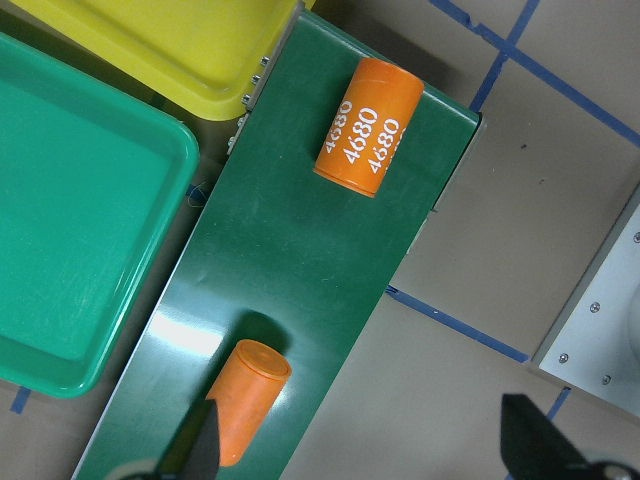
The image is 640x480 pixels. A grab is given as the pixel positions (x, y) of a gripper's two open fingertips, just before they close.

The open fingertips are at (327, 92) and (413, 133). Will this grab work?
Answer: Yes

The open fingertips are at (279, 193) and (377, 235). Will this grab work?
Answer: No

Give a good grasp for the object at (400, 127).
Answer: [[320, 107], [406, 148]]

